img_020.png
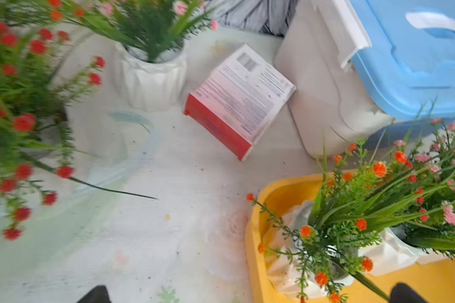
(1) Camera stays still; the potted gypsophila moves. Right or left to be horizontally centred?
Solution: left
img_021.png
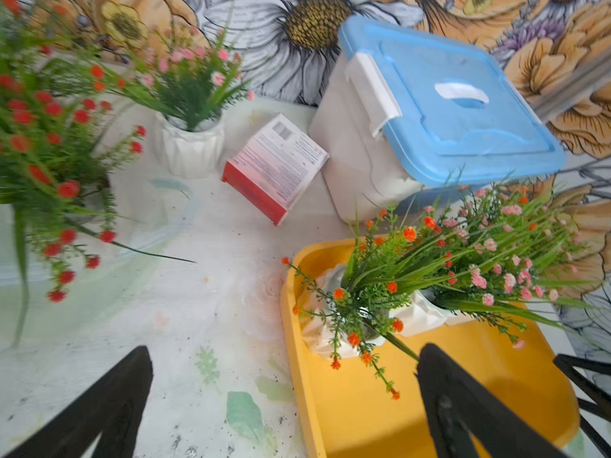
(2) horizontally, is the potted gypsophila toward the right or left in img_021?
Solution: right
